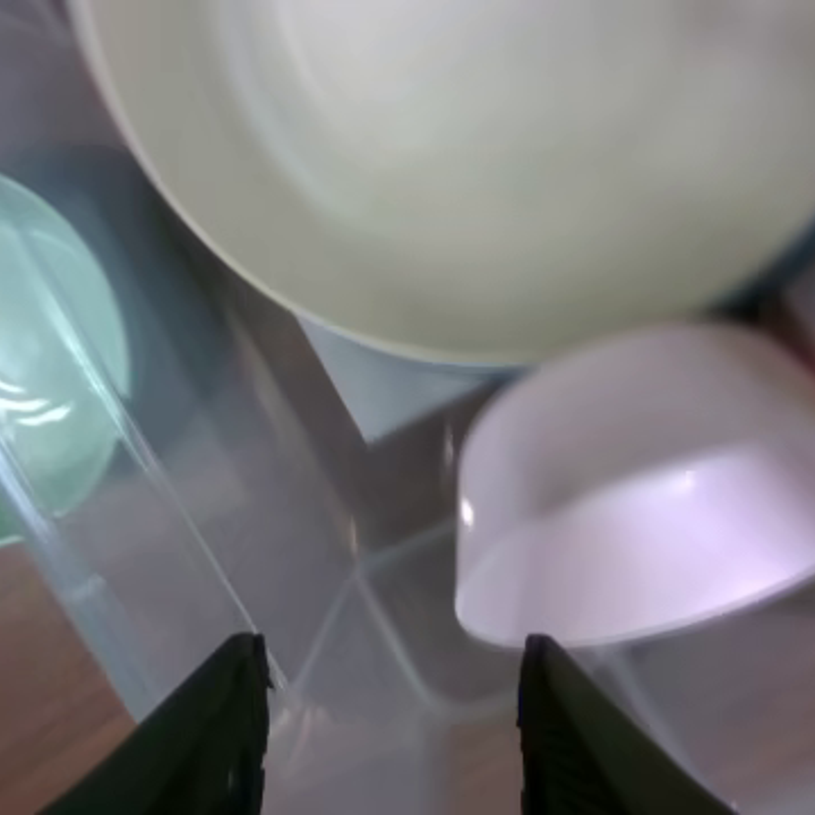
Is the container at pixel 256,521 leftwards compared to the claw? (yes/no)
yes
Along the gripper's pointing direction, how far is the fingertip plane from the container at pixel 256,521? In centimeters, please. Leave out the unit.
15.7
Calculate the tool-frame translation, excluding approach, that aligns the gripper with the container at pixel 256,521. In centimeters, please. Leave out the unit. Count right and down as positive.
[-5.2, 8.6]
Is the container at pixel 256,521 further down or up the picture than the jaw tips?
up
